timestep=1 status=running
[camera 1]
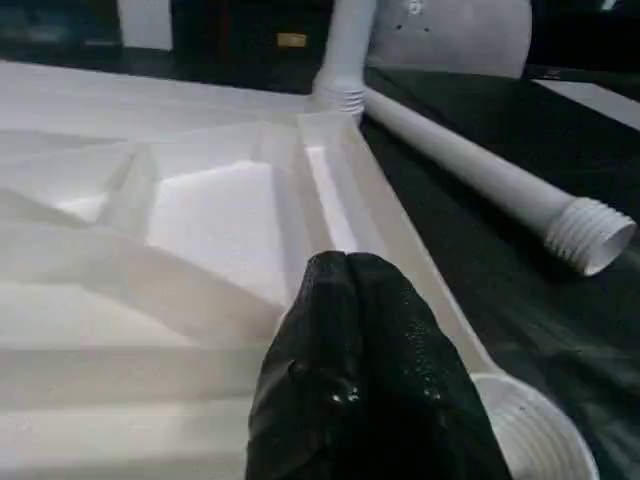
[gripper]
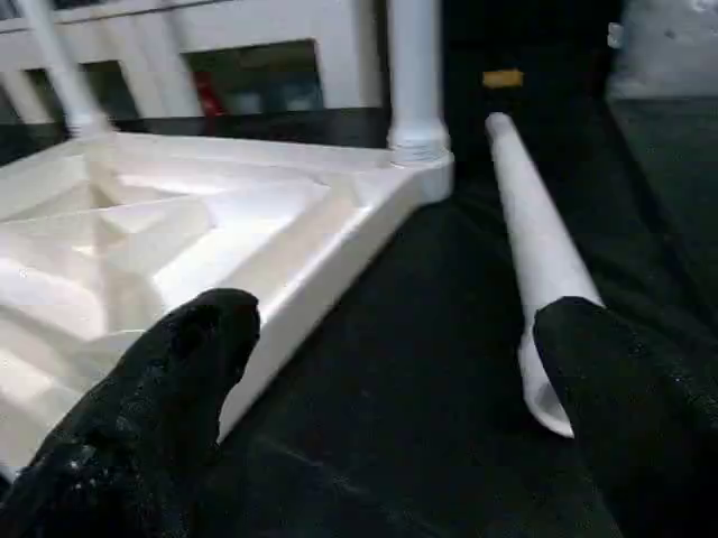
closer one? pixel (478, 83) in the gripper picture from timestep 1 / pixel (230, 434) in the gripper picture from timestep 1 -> pixel (230, 434) in the gripper picture from timestep 1
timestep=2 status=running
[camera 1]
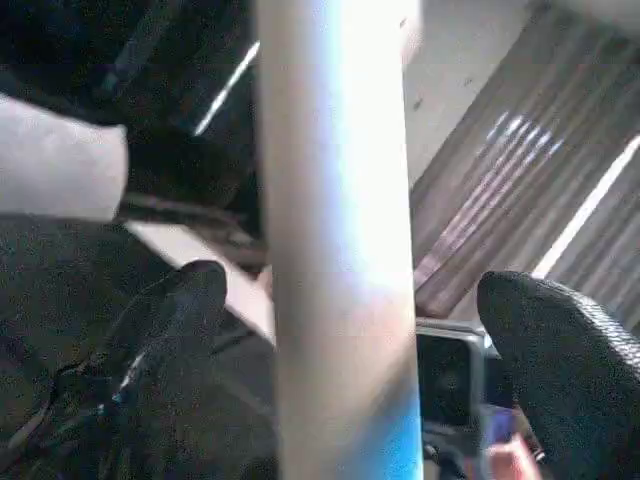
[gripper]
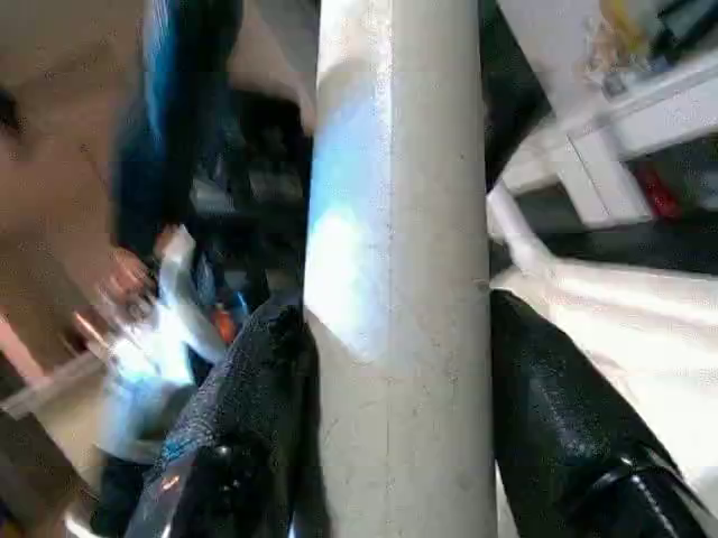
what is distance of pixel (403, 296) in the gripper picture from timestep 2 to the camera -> 8.1 cm
